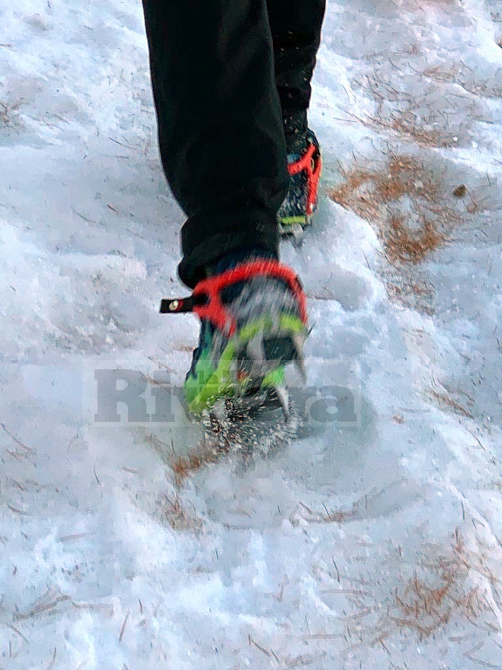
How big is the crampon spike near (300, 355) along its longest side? Roughly 53 millimetres.
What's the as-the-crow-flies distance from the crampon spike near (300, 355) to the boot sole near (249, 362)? Roughly 58 millimetres.
